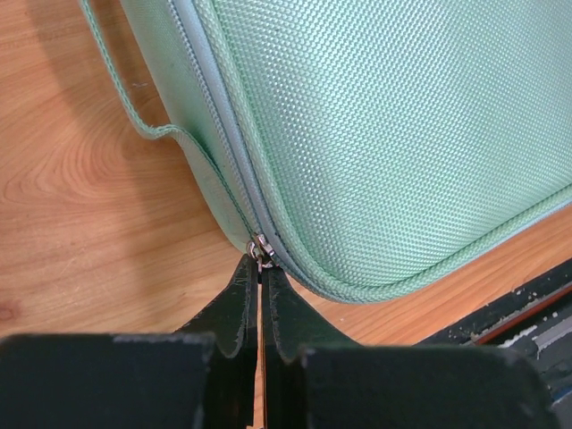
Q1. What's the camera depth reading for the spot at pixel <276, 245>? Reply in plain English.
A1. The range from the camera to the spot at pixel <276, 245> is 114 mm.

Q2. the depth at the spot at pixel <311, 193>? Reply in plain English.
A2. The z-distance from the camera to the spot at pixel <311, 193> is 112 mm.

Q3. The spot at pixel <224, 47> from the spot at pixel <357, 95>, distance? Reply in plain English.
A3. From the spot at pixel <224, 47> to the spot at pixel <357, 95> it is 40 mm.

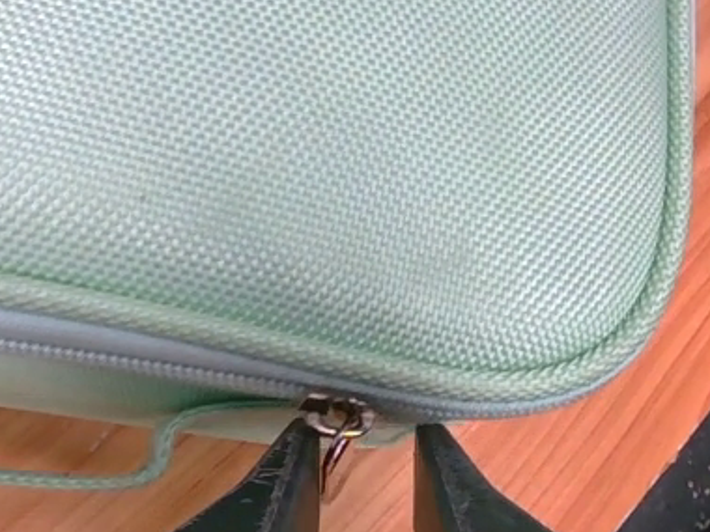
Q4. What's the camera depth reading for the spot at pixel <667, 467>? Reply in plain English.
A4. The range from the camera to the spot at pixel <667, 467> is 233 mm.

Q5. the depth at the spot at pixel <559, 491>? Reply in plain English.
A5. The z-distance from the camera to the spot at pixel <559, 491> is 222 mm.

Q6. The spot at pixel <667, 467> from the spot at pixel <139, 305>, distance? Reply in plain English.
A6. From the spot at pixel <667, 467> to the spot at pixel <139, 305> it is 182 mm.

